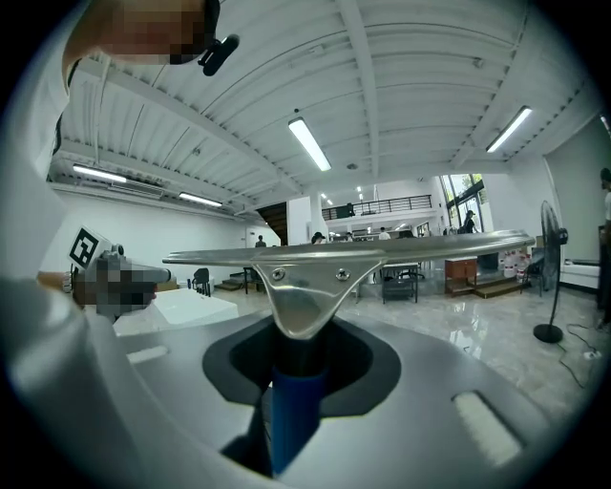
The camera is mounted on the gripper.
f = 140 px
Is the spot at (298, 241) further away from the camera than the spot at (188, 161)? Reply YES or NO. YES
So how far away from us is the spot at (372, 144) in this picture? No need to be exact. The distance between the camera and the spot at (372, 144) comes out to 190 centimetres.
what's the real distance the spot at (198, 237) to the spot at (266, 300)
No need to be exact. As the crow flies, the spot at (198, 237) to the spot at (266, 300) is 316 centimetres.
